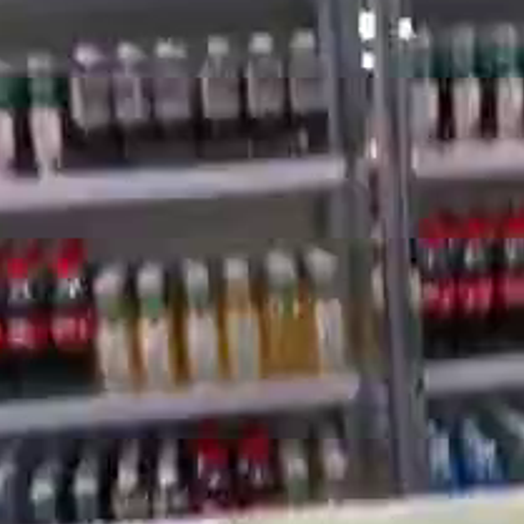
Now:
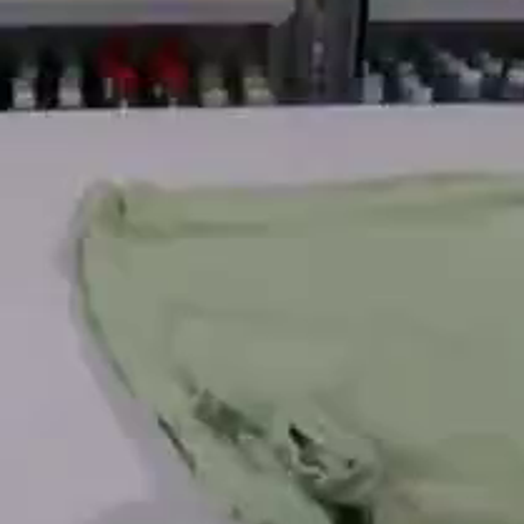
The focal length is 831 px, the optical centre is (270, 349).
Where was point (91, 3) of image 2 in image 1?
[185, 399]
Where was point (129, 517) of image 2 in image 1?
out of view
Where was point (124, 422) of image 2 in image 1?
out of view
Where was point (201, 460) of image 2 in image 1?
out of view
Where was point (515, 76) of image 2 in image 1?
out of view
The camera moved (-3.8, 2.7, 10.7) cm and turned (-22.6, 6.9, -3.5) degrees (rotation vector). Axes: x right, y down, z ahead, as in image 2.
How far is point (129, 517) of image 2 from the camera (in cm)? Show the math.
In image 1: out of view, so can't triangulate
Depth ≈ 26.1 cm
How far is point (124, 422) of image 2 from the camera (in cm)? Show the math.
In image 1: out of view, so can't triangulate
Depth ≈ 29.9 cm
